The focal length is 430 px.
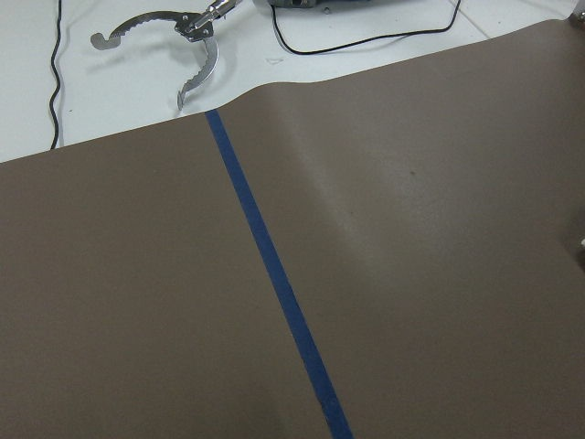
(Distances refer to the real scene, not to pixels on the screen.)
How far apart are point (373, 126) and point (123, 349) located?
0.781ft

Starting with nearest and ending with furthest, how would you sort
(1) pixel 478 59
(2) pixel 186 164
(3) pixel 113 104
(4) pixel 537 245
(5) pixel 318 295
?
(5) pixel 318 295
(4) pixel 537 245
(2) pixel 186 164
(1) pixel 478 59
(3) pixel 113 104

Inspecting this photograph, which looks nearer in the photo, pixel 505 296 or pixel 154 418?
pixel 154 418

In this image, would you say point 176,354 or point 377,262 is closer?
point 176,354

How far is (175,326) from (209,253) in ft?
0.165

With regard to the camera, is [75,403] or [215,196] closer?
[75,403]

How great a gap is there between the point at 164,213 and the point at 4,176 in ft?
0.416

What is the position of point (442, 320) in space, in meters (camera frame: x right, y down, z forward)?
(0.088, 0.058, 0.251)

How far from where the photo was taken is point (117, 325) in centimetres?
24.8

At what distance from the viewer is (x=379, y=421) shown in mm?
221

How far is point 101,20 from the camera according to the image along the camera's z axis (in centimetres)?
58.7

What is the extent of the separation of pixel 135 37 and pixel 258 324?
1.573 feet

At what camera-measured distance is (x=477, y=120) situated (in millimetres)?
343

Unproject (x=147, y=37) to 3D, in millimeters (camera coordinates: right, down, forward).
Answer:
(-194, -246, 567)

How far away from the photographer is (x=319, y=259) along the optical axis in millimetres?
272

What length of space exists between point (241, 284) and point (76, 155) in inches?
6.62

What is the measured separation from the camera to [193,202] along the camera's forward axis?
29.6cm

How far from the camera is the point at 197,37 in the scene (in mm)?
529

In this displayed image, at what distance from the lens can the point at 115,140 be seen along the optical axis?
0.328 metres

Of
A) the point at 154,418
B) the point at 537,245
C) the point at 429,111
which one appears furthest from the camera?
the point at 429,111

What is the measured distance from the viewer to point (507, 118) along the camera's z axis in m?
0.344

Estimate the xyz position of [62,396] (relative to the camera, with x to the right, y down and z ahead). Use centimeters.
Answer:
(-12.3, 9.3, 22.6)

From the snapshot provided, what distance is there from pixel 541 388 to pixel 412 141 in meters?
0.187
